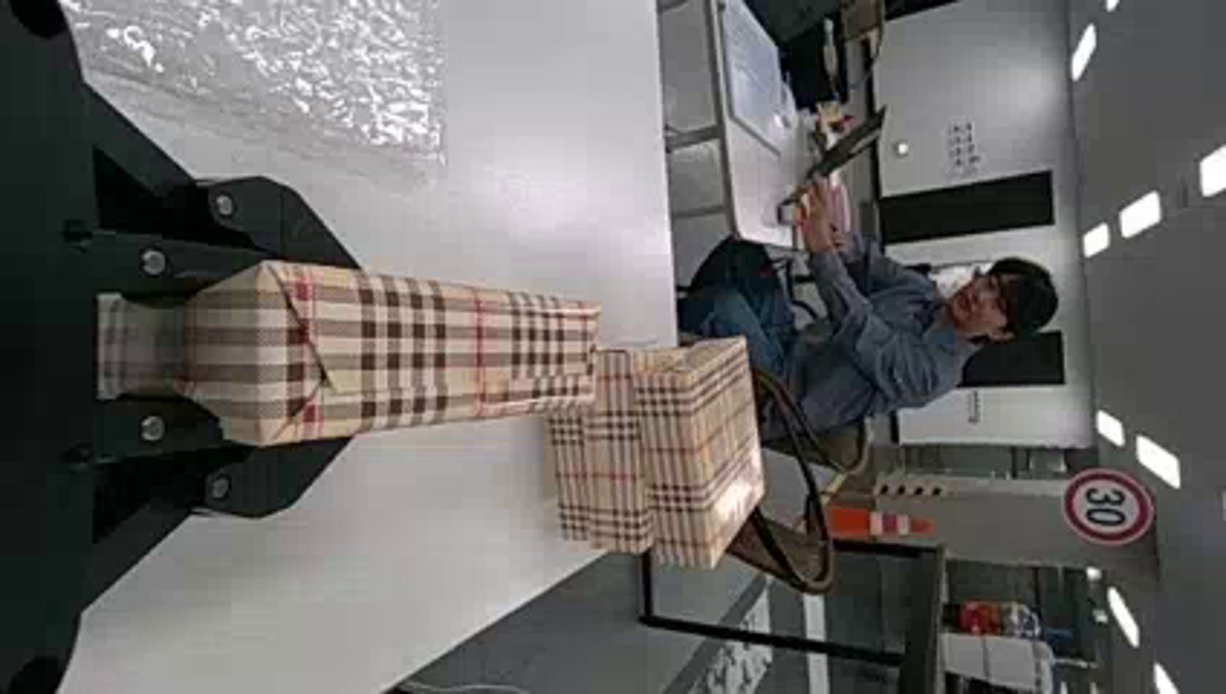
Prompt: Should a claim that the round red-rimmed sign takes up less space than the plaid box near (657, 455) be corrected?
Response: Yes

Prompt: For a close-range photo scan at the same distance, which of the plaid box near (657, 455) or the round red-rimmed sign would take fewer shots to cover completely?
Response: The plaid box

Prompt: After flipping this image so top swaps with bottom, is the round red-rimmed sign on the left or right?
Response: Right

Prompt: Would cropping away the left half of this picture keep the round red-rimmed sign in view?
Response: Yes

Prompt: Which way should the gripper drift, right or left, to bump into the bubble wrap near (313, 73)?
Response: Left

